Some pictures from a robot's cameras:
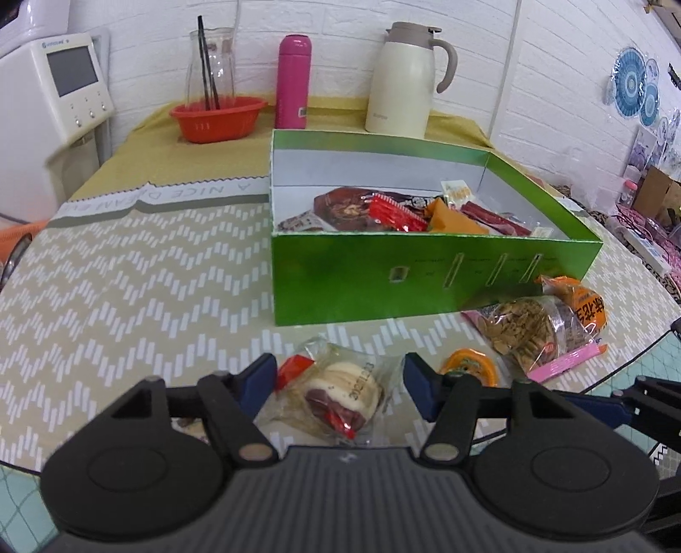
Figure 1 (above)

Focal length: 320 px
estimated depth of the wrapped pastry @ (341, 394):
12.9 centimetres
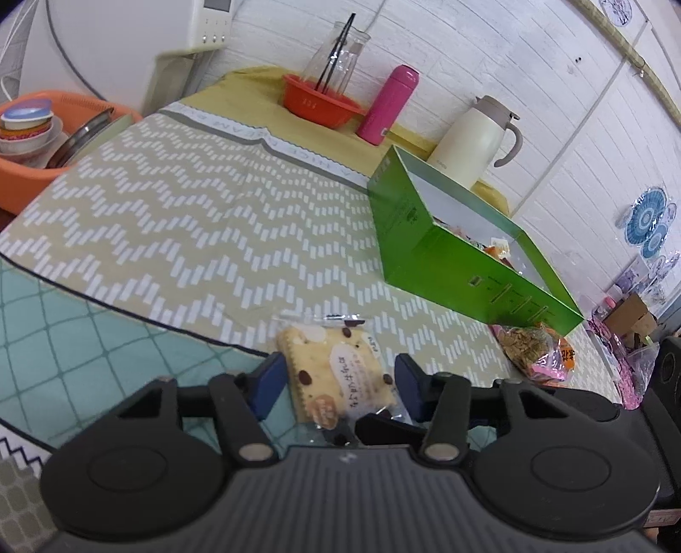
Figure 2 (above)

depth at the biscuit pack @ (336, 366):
16.0 centimetres
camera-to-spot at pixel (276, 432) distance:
13.6 centimetres
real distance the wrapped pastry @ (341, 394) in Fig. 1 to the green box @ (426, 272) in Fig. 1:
9.6 centimetres
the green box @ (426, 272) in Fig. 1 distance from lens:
19.1 centimetres
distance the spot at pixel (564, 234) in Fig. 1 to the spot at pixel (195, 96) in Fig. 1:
59.3 centimetres
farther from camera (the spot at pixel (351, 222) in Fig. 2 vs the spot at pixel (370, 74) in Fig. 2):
the spot at pixel (370, 74) in Fig. 2
